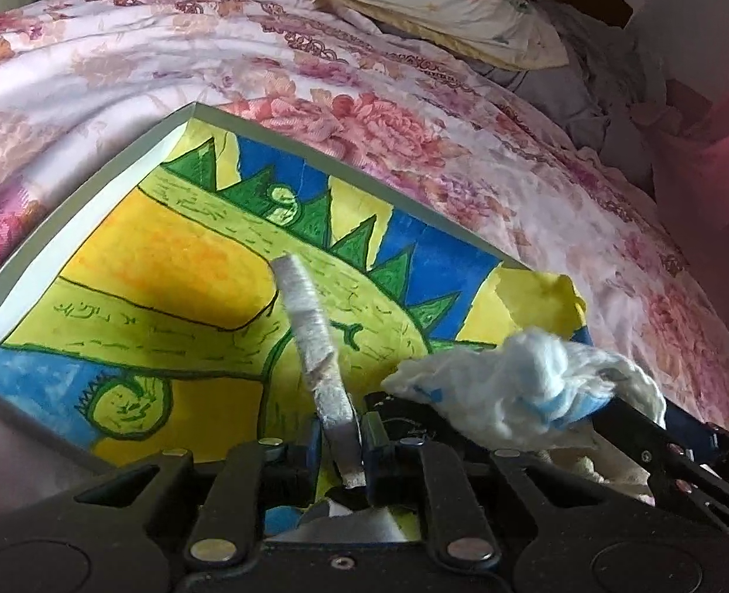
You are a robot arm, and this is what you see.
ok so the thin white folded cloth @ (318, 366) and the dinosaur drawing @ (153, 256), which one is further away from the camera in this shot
The dinosaur drawing.

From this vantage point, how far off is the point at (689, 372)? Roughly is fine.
46cm.

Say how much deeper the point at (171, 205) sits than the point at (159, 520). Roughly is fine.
18cm.

